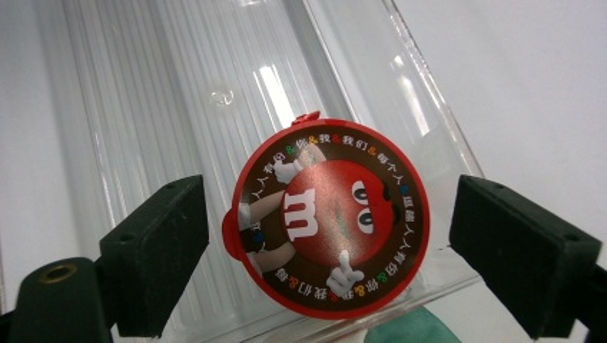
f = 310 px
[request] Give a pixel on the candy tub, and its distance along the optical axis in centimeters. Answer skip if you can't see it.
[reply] 329,236, 9.4 centimeters
